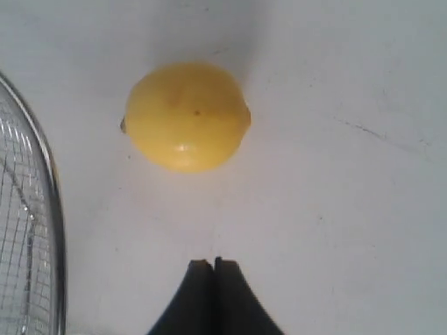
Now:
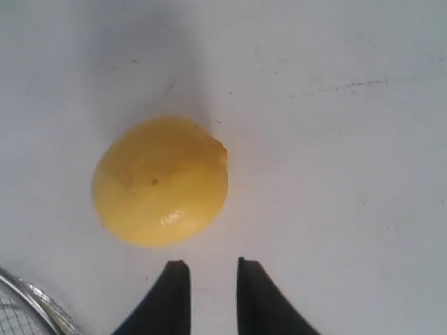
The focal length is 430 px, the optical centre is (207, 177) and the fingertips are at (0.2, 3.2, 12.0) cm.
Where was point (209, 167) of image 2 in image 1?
[237, 127]
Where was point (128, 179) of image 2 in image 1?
[174, 100]
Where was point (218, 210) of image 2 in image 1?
[220, 163]
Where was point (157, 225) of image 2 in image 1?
[170, 148]
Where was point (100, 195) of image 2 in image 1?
[138, 100]
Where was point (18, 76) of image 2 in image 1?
out of view
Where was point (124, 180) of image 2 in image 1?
[171, 99]
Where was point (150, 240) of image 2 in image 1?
[153, 155]
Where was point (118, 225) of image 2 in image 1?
[140, 131]
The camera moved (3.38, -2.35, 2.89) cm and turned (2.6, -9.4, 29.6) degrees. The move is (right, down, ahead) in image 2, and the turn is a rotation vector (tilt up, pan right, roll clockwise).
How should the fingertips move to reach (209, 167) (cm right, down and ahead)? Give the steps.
Same point in image 1: (237, 127)
Lens distortion: small
With the camera's turn undone = (237, 127) rotated by (-2.6, 9.4, -29.6) degrees = (281, 119)
Disparity in x = 281 - 209 = 72 px
Pixels from centre = 281 - 207 = 74 px
Depth = (focal length × move right - pixels from centre × move ahead) / disparity = (430 × 3.38 - 74 × 2.89) / 72 = (1453.4 - 213.86) / 72 = 1239.54 / 72 = 17.2 cm
Right of the camera = (x - centre x) × depth / focal length = (209 - 207) × 17.2 / 430 = 0.1 cm
Down from the camera = (y - centre y) × depth / focal length = (167 - 177) × 17.2 / 430 = -0.4 cm
From the fingertips = (right, down, depth) - fingertips = (0.1, -0.4, 17.2) - (0.2, 3.2, 12.0) = (-0.1, -3.6, 5.2) cm
Between the fingers? no
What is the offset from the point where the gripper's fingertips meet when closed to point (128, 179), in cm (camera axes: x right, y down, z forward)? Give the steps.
Same point in image 1: (174, 100)
Lens distortion: small
With the camera's turn undone = (174, 100) rotated by (-2.6, 9.4, -29.6) degrees = (213, 128)
Disparity in x = 213 - 128 = 85 px
Pixels from centre = 213 - 207 = 6 px
Depth = (focal length × move right - pixels from centre × move ahead) / disparity = (430 × 3.38 - 6 × 2.89) / 85 = (1453.4 - 17.34) / 85 = 1436.06 / 85 = 16.9 cm
Right of the camera = (x - centre x) × depth / focal length = (128 - 207) × 16.9 / 430 = -3.1 cm
Down from the camera = (y - centre y) × depth / focal length = (179 - 177) × 16.9 / 430 = 0.1 cm
From the fingertips = (right, down, depth) - fingertips = (-3.1, 0.1, 16.9) - (0.2, 3.2, 12.0) = (-3.3, -3.1, 4.9) cm
Between the fingers? no
